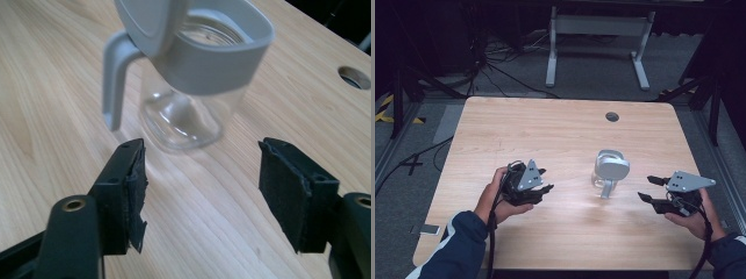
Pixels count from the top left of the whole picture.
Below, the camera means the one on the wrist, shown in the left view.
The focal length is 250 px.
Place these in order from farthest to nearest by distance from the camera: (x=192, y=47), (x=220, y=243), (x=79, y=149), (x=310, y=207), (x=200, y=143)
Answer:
(x=200, y=143), (x=79, y=149), (x=220, y=243), (x=192, y=47), (x=310, y=207)

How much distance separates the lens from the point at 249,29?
0.589ft

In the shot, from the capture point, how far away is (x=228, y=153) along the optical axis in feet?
0.747

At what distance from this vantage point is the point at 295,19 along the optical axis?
424 mm

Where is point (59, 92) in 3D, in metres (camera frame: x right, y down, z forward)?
(-0.117, -0.044, 0.230)

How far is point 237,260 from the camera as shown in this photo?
17.5 centimetres

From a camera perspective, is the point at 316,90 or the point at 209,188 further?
the point at 316,90

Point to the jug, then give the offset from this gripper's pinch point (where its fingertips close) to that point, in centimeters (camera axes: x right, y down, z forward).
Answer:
(191, 75), offset (-0.3, -4.8, 4.2)

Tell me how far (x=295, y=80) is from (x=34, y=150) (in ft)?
0.973

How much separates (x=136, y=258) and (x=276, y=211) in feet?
0.361

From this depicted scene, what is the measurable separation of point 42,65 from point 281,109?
0.253m

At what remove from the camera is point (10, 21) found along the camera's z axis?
0.276 metres

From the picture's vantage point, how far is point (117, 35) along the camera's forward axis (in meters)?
0.151

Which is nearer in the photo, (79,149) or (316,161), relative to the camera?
(79,149)

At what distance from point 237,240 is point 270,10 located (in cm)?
38.9

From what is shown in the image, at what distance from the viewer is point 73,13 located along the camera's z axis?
1.012 feet

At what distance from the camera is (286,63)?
1.106 ft

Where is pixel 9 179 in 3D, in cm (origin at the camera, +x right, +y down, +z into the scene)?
(-12.4, 2.8, 17.5)
